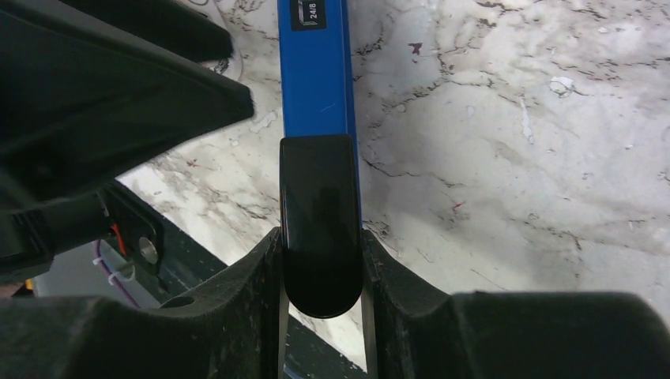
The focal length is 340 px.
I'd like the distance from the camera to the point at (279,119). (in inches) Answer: 8 inches
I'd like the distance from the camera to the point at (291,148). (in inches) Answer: 5 inches
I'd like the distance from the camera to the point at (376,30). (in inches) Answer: 6 inches
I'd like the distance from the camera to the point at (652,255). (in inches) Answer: 5 inches
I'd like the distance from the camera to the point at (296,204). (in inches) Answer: 5 inches
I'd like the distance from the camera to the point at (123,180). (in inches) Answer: 14 inches
